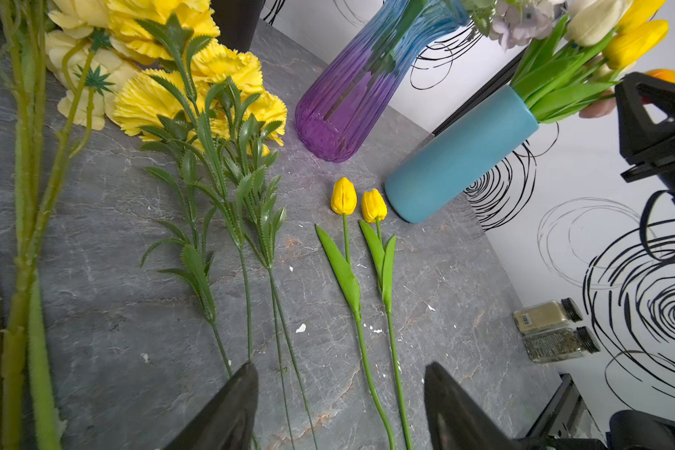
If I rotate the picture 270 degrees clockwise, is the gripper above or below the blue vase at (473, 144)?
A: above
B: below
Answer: B: below
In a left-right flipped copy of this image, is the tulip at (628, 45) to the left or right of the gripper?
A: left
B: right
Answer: A: left
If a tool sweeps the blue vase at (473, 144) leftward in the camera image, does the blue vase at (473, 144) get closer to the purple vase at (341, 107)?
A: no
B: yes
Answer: B: yes
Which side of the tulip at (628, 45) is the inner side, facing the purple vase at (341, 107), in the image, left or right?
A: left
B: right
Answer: A: left
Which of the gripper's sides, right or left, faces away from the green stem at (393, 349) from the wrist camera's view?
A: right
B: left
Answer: B: left
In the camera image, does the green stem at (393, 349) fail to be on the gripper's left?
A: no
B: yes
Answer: B: yes
